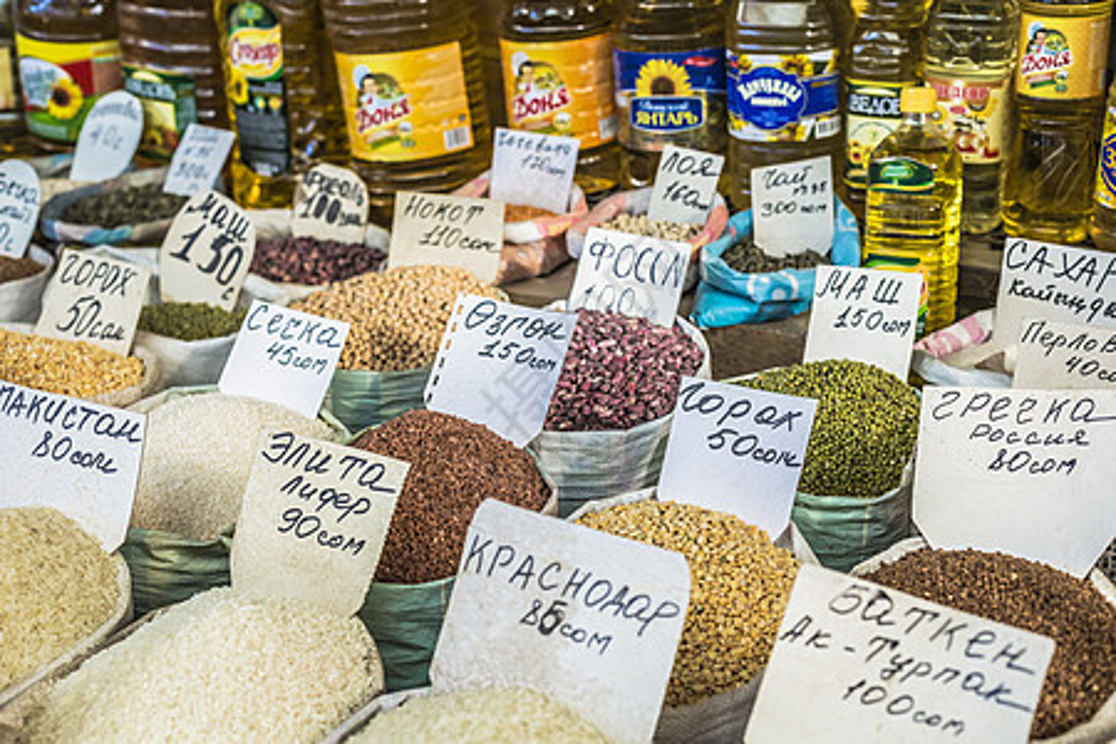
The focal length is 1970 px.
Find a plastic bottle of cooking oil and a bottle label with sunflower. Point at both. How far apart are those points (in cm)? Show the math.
Plastic bottle of cooking oil: pixel (916, 207), depth ≈ 196.2 cm
Bottle label with sunflower: pixel (405, 105), depth ≈ 237.3 cm
Offset across the image ≈ 56.2 cm
Depth offset = 237.3 - 196.2 = 41.1 cm
Distance = √(offset across the image² + depth offset²) = √(56.2² + 41.1²) = 69.6 cm
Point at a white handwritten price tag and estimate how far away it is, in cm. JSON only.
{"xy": [313, 522], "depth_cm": 154.0}
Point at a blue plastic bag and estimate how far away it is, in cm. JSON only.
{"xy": [765, 286], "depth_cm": 204.8}
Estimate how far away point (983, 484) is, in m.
1.58
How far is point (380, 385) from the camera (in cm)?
190.8
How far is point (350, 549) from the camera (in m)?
1.53
